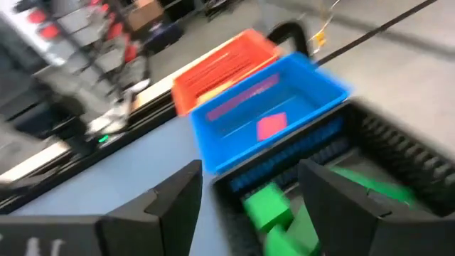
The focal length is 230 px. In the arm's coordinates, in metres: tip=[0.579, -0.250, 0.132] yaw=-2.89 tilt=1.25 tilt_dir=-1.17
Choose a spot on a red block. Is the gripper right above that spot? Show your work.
Red block: pixel (272, 124)
Where the gripper would land: (295, 243)
Error right in the picture ~ 0.003 m
Error up in the picture ~ 0.125 m
Picture right, in the arm's axes = (cos(yaw), sin(yaw)) = (cos(-2.89), sin(-2.89)) = (-0.969, -0.249)
Picture up, in the arm's axes = (-sin(yaw), cos(yaw)) = (0.249, -0.969)
Move = error right * picture right + error up * picture up = 0.003 * (-0.969, -0.249) + 0.125 * (0.249, -0.969) = (0.028, -0.122) m
Goal = tip + move = (0.579, -0.250) + (0.028, -0.122) = (0.607, -0.372) m
Distance to move = sqrt(0.028**2 + (-0.122)**2) = 0.125 m
Lined up (within 0.02 m)? 0.125 >= 0.02, so no
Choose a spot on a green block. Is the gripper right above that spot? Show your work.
Green block: pixel (267, 205)
Where the gripper would land: (295, 243)
Error right in the picture ~ -0.015 m
Error up in the picture ~ 0.033 m
Picture right, in the arm's axes = (cos(yaw), sin(yaw)) = (cos(-2.89), sin(-2.89)) = (-0.969, -0.249)
Picture up, in the arm's axes = (-sin(yaw), cos(yaw)) = (0.249, -0.969)
Move = error right * picture right + error up * picture up = -0.015 * (-0.969, -0.249) + 0.033 * (0.249, -0.969) = (0.023, -0.028) m
Goal = tip + move = (0.579, -0.250) + (0.023, -0.028) = (0.602, -0.278) m
Distance to move = sqrt(0.023**2 + (-0.028)**2) = 0.036 m
Lined up (within 0.02 m)? 0.036 >= 0.02, so no
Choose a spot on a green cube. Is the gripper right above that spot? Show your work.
Green cube: pixel (277, 238)
Where the gripper would land: (295, 243)
Error right in the picture ~ -0.012 m
Error up in the picture ~ 0.005 m
Picture right, in the arm's axes = (cos(yaw), sin(yaw)) = (cos(-2.89), sin(-2.89)) = (-0.969, -0.249)
Picture up, in the arm's axes = (-sin(yaw), cos(yaw)) = (0.249, -0.969)
Move = error right * picture right + error up * picture up = -0.012 * (-0.969, -0.249) + 0.005 * (0.249, -0.969) = (0.013, -0.002) m
Goal = tip + move = (0.579, -0.250) + (0.013, -0.002) = (0.592, -0.252) m
Distance to move = sqrt(0.013**2 + (-0.002)**2) = 0.013 m
Lined up (within 0.02 m)? 0.013 < 0.02, so yes
